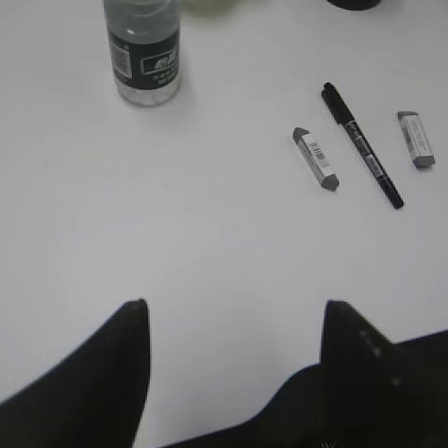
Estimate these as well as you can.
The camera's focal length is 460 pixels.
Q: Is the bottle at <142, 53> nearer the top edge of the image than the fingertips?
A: yes
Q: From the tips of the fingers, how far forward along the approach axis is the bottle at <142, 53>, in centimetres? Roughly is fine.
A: around 29 centimetres
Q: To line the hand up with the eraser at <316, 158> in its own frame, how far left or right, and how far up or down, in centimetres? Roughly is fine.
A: right 7 centimetres, then down 3 centimetres
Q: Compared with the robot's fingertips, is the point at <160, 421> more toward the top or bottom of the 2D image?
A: bottom
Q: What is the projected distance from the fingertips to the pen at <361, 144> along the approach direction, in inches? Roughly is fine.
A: around 12 inches
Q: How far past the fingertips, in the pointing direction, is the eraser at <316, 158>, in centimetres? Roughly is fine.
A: around 29 centimetres
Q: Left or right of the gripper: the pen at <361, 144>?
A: right
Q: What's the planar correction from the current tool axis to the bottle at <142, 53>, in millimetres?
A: left 69 millimetres, then up 59 millimetres
